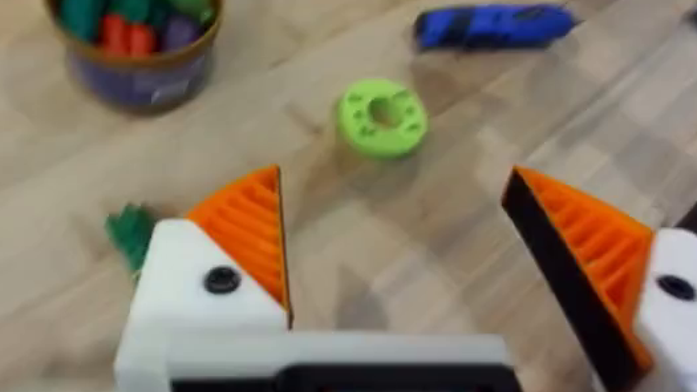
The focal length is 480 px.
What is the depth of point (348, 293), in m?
0.41
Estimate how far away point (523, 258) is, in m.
0.46
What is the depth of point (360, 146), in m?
0.46
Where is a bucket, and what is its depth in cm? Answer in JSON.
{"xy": [146, 84], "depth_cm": 38.4}
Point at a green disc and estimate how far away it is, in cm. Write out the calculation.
Position in the image: (383, 117)
Opposite edges: (337, 118), (426, 118)
Size in pixels = 426 - 337 = 89 px
Physical size ≈ 9.2 cm
Distance from the camera = focal length · physical size / size in pixels = 480 · 9.2 / 89 = 49.6 cm
